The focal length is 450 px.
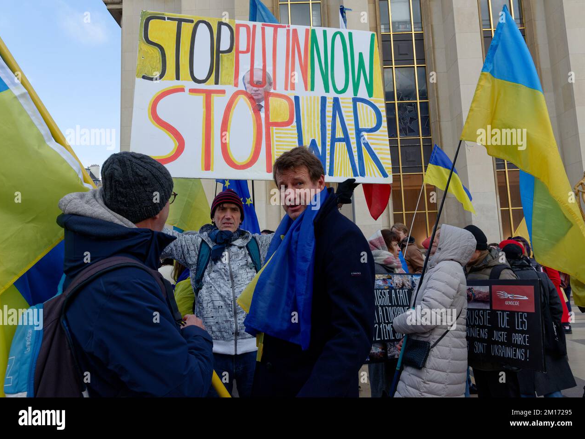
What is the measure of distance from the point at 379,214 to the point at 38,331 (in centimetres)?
545

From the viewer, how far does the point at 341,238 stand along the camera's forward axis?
2.01 meters

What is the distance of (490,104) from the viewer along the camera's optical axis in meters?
3.97

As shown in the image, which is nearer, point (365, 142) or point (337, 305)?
point (337, 305)

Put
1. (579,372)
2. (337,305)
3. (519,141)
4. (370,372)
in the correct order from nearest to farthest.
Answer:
(337,305) → (519,141) → (370,372) → (579,372)

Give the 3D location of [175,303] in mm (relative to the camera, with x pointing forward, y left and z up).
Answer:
(1772, 460, -330)

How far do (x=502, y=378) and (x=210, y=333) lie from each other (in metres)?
2.54

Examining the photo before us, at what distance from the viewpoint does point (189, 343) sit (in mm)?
1730

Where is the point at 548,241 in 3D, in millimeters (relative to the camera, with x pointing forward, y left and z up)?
(3634, -2068, -179)

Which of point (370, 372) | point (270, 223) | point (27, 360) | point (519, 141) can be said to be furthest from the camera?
point (270, 223)

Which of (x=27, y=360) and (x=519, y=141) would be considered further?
(x=519, y=141)

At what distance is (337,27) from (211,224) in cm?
1567

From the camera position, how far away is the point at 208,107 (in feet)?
16.7

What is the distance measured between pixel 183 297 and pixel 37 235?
203 cm

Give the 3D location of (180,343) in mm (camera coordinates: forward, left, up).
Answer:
(1532, 379, -421)

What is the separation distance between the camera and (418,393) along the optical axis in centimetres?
319

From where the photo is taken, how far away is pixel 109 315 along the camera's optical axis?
55.9 inches

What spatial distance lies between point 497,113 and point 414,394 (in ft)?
8.02

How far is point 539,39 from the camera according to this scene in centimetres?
1764

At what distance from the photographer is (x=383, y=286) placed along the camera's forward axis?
465 cm

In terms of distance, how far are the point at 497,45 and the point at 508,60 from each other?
0.22m

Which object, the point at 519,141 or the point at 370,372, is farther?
the point at 370,372

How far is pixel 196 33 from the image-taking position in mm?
5320
